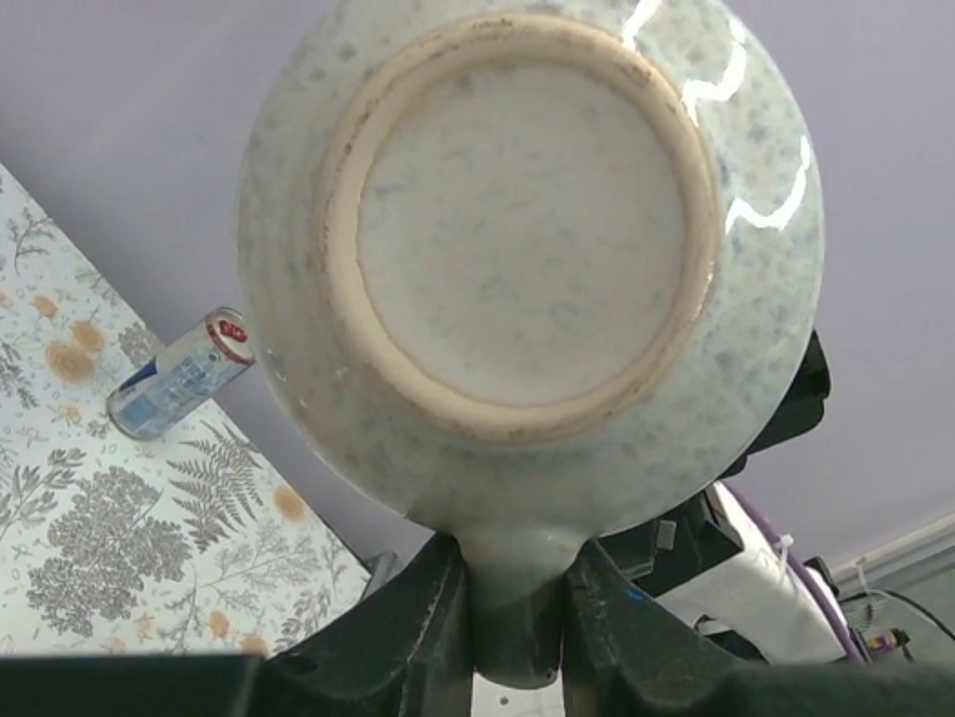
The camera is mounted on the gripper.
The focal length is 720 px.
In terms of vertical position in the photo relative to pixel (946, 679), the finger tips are further up.
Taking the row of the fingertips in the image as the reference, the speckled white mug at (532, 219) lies above it.
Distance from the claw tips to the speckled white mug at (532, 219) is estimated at 76 millimeters.
